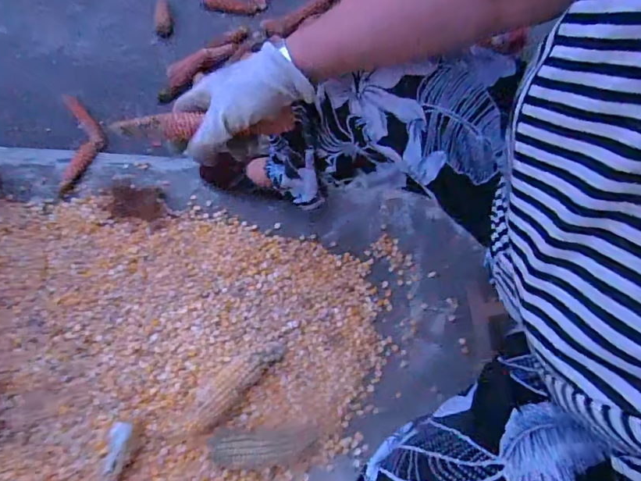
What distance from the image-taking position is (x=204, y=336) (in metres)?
0.701

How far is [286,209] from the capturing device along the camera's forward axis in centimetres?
86.7

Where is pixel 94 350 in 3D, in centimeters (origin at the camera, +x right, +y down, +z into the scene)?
(-36.4, 17.7, 70.7)

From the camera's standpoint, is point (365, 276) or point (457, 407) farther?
point (365, 276)

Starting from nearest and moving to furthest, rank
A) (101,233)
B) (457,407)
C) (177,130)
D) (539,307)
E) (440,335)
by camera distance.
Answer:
(539,307)
(457,407)
(177,130)
(440,335)
(101,233)

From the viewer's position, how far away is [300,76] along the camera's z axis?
413 mm

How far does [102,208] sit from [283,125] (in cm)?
52.4

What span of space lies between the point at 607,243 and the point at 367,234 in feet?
1.891

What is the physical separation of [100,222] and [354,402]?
565mm

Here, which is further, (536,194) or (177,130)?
(177,130)

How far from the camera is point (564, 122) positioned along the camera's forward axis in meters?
0.273

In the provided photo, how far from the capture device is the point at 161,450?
64.3 centimetres

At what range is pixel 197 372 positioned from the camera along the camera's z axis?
67.5cm

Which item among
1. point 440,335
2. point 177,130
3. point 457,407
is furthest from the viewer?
point 440,335

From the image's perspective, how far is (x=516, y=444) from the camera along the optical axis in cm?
28.8

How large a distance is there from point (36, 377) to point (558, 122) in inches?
29.96

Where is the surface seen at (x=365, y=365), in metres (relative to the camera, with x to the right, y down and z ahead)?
(0.069, 0.195, 0.713)

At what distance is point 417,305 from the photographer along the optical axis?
76.5 cm

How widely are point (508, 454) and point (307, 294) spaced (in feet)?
1.631

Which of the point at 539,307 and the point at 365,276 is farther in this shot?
the point at 365,276

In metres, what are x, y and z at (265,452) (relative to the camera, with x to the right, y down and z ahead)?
(-0.077, 0.292, 0.620)

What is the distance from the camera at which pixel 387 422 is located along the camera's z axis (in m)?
0.685

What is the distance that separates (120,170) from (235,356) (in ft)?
1.543
